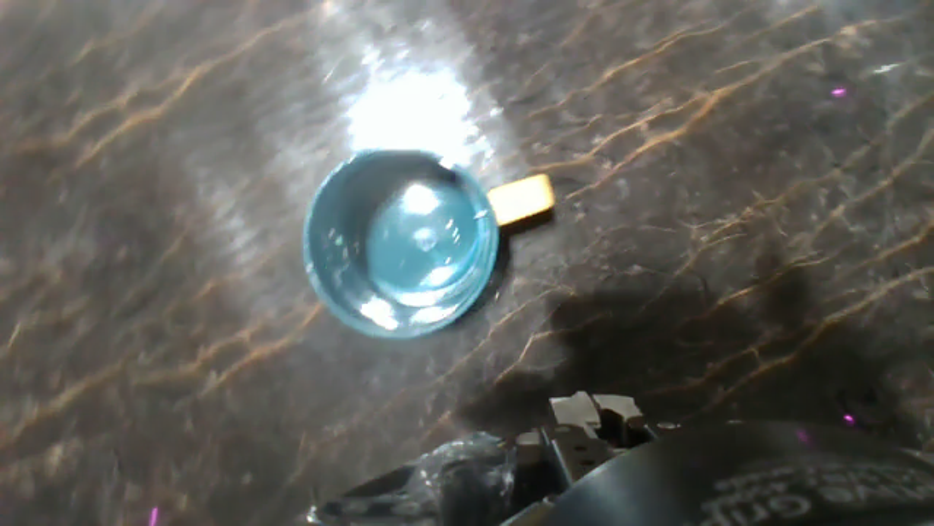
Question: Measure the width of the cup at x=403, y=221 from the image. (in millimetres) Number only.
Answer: 100

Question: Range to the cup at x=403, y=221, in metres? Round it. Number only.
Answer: 0.37

